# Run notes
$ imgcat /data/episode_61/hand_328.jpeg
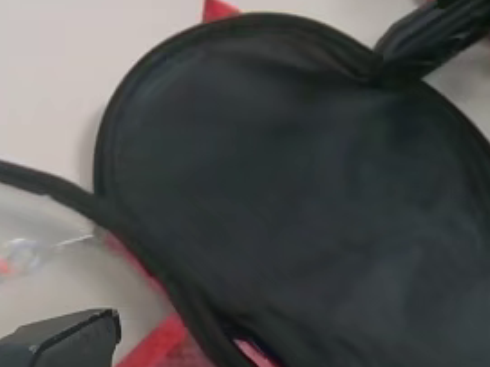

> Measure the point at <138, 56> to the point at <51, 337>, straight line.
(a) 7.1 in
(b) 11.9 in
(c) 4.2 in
(b)
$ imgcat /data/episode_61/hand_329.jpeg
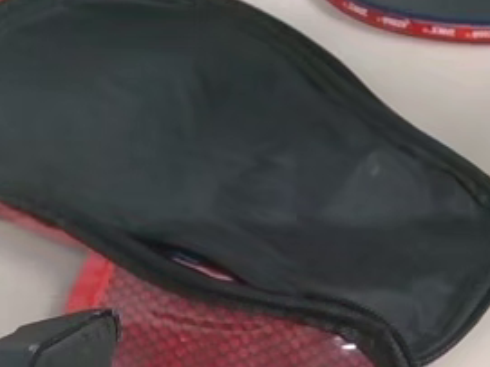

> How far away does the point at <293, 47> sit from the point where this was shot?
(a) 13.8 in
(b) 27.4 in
(a)
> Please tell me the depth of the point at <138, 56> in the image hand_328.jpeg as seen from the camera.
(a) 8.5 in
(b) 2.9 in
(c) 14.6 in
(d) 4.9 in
(c)
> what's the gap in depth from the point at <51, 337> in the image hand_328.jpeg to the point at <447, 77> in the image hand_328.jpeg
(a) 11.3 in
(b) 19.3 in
(a)
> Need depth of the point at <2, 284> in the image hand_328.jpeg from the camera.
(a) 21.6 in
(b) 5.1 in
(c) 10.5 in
(c)
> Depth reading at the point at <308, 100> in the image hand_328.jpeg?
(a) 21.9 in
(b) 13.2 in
(b)
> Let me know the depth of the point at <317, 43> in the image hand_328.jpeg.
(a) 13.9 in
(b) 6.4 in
(a)
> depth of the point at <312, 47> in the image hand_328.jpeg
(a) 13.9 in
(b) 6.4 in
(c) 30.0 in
(a)
